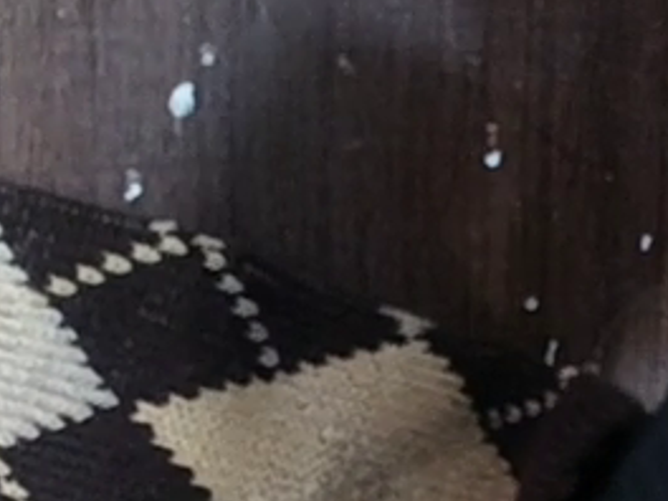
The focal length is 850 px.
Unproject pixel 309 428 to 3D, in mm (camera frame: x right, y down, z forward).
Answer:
(-3, 21, 102)

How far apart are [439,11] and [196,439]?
0.208ft

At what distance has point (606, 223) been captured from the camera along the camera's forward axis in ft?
0.391

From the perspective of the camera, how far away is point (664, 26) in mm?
122

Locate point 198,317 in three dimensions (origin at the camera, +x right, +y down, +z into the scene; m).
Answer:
(-0.016, 0.007, 0.098)

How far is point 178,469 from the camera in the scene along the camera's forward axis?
0.317 feet

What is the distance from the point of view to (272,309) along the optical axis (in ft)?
0.333

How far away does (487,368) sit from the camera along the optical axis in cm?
10.9

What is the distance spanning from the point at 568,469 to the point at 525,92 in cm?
5.2

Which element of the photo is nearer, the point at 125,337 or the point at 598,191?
the point at 125,337

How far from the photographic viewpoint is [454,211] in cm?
11.2

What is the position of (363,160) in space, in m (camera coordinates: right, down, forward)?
(0.004, -0.011, 0.109)

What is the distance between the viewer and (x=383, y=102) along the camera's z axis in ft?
0.361

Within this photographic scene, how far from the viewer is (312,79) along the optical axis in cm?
10.8

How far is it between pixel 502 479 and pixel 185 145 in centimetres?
5.8

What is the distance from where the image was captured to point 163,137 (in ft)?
0.336

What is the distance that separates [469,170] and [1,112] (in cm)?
6.0

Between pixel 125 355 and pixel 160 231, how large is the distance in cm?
1.5

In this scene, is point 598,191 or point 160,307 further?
point 598,191
